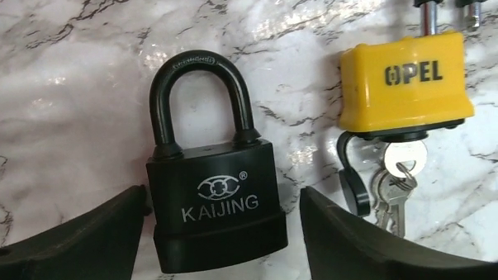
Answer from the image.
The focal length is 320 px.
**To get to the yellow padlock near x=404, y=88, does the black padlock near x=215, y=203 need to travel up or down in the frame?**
up

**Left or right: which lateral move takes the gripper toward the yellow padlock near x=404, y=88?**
right

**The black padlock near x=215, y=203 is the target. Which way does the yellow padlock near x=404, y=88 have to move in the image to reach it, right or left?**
left

